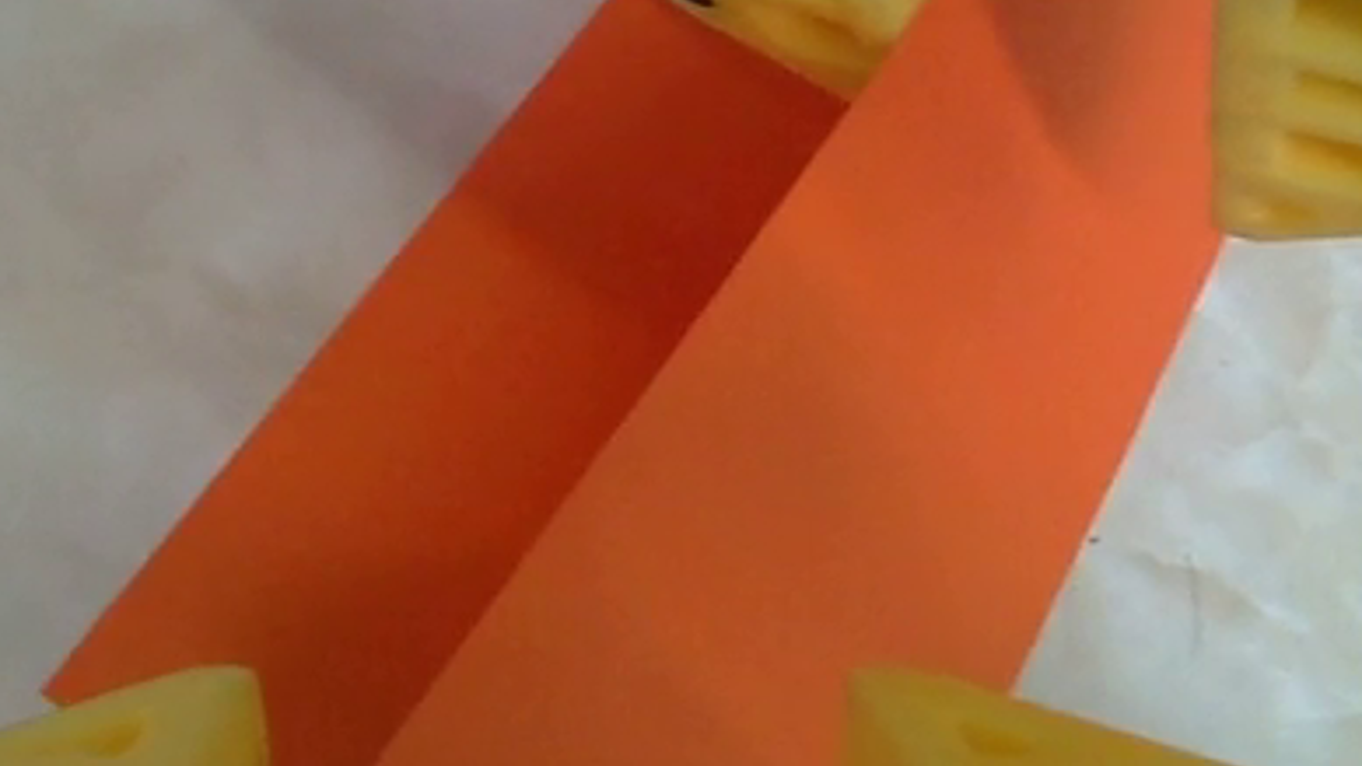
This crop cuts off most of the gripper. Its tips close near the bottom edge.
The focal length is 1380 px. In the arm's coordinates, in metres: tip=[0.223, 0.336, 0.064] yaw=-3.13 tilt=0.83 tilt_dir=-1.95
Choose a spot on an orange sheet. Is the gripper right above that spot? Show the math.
Orange sheet: at (400, 477)
Spot straight below the gripper: (506, 726)
Error right in the image ≈ 0.006 m (measured in the arm's xy plane; from this camera angle, the point appears left of the landing spot)
Error up in the image ≈ 0.023 m
Image right, in the arm's axes = (cos(yaw), sin(yaw)) = (cos(-3.13), sin(-3.13)) = (-1.000, -0.012)
Image up, in the arm's axes = (-sin(yaw), cos(yaw)) = (0.012, -1.000)
Move = error right × image right + error up × image up = 0.006 × (-1.000, -0.012) + 0.023 × (0.012, -1.000) = (-0.006, -0.023) m
Goal = tip + move = (0.223, 0.336) + (-0.006, -0.023) = (0.217, 0.313) m
Distance to move = √((-0.006)² + (-0.023)²) = 0.024 m
Lined up (within 0.02 m)? 0.024 ≥ 0.02, so no
